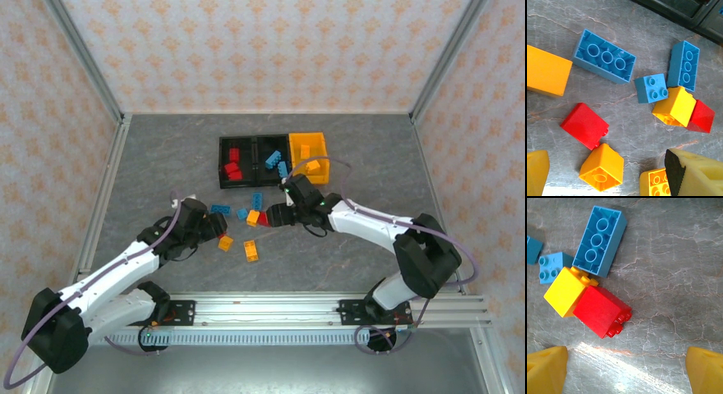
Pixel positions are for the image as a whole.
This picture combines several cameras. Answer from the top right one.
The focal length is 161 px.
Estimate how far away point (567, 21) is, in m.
0.172
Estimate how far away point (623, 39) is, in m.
0.200
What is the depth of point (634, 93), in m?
0.203
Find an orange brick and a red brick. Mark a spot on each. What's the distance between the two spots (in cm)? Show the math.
Orange brick: at (601, 167), depth ≈ 14.6 cm
Red brick: at (584, 124), depth ≈ 15.8 cm
Difference in the image plane ≈ 4.1 cm
Depth difference = 15.8 - 14.6 = 1.2 cm
Distance = √(difference in the image plane² + depth difference²) = √(4.1² + 1.2²) = 4.3 cm
